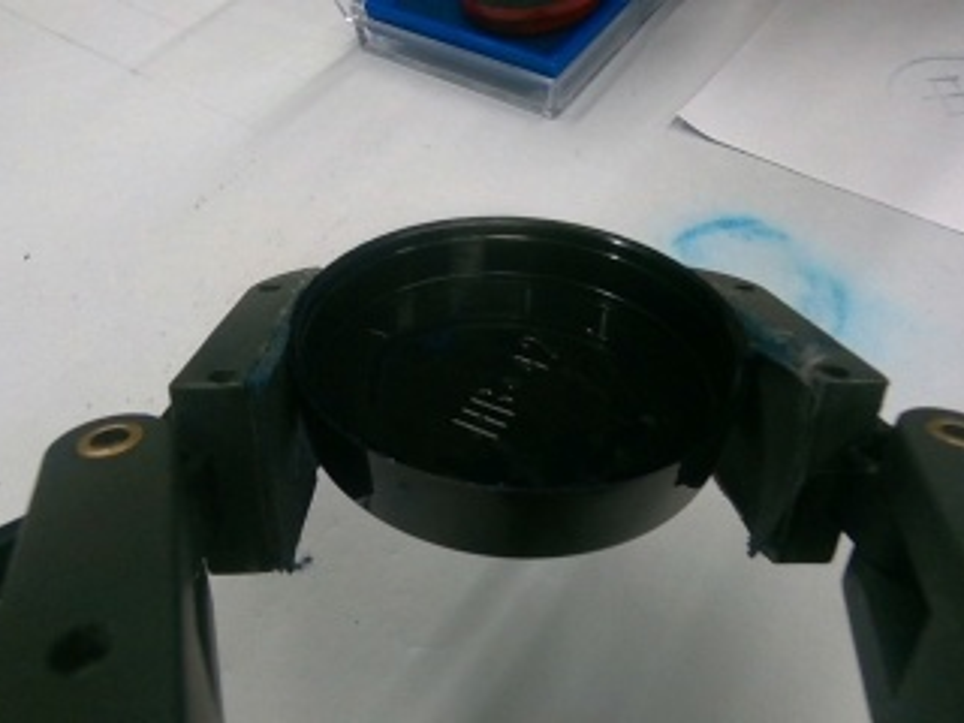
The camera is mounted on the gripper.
The round black lid is at a depth of 4 in.
The blue box is at a depth of 8 in.
The real-world width of the round black lid is close to 2 in.
